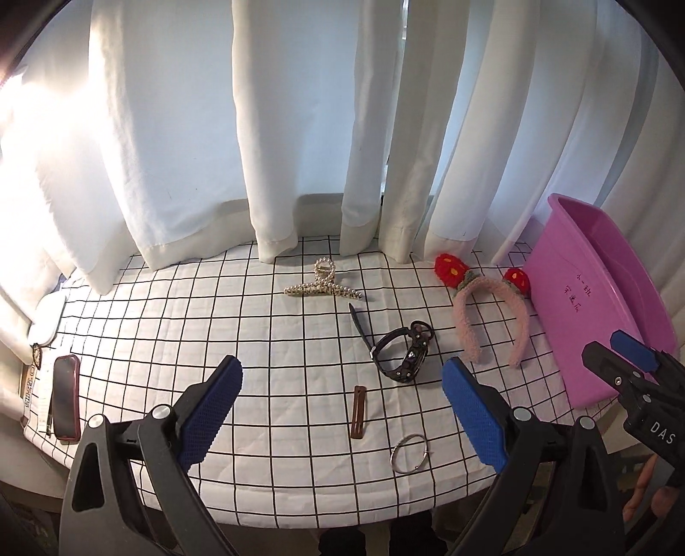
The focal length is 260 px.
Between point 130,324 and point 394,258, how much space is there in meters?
0.47

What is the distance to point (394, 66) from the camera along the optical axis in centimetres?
21.5

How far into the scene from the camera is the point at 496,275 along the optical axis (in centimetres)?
44.2

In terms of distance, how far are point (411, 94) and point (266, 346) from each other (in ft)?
1.22

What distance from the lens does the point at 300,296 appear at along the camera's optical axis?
388 mm

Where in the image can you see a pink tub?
[600, 308]

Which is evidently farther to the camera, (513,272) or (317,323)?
(513,272)

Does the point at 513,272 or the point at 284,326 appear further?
the point at 513,272

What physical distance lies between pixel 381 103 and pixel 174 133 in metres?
0.26

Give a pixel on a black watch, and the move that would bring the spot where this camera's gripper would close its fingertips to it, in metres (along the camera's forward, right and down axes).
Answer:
[398,347], offset (0.217, 0.078, 0.049)

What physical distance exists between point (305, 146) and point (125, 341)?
415mm

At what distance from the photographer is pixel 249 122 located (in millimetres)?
223

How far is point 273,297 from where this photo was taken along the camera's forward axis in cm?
38.4

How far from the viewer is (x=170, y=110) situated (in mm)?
219

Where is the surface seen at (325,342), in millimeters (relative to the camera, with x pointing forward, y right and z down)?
(346, -23, 76)

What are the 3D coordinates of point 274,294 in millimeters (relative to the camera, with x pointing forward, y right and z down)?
(388, -102, 13)

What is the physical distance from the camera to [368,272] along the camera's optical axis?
0.42m

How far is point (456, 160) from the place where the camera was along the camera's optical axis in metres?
0.29

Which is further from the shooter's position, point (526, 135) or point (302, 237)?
point (302, 237)

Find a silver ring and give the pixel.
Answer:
(410, 452)

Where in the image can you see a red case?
[67,398]

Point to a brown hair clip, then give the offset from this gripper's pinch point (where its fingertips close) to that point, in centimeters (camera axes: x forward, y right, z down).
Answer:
(358, 411), offset (16.1, 2.0, 11.6)
